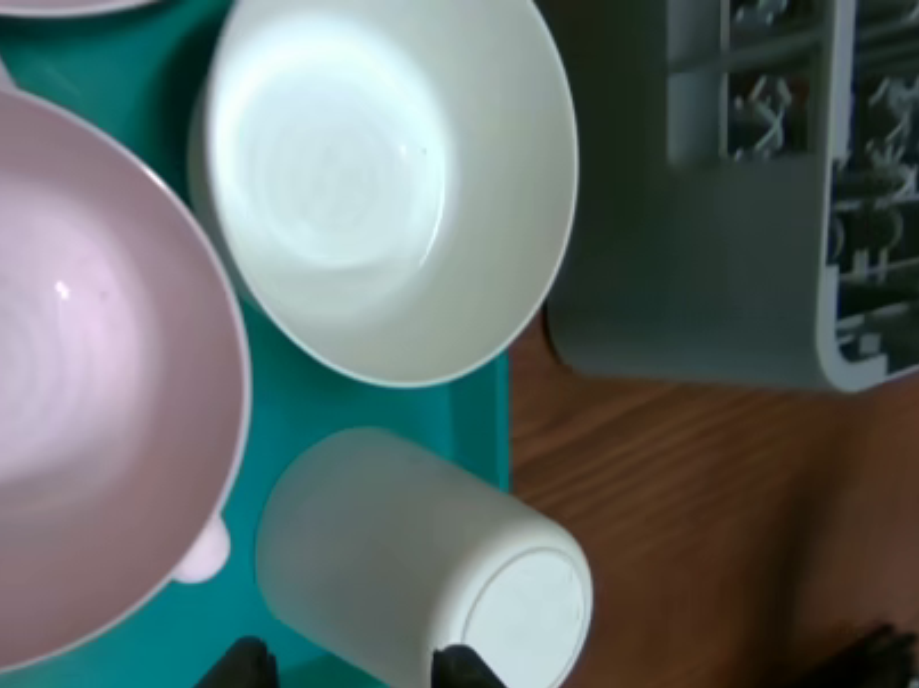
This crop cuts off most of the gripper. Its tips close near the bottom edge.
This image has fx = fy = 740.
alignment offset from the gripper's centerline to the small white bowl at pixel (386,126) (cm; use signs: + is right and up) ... [1.0, 5.0]
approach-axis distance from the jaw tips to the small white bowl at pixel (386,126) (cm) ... 18.5
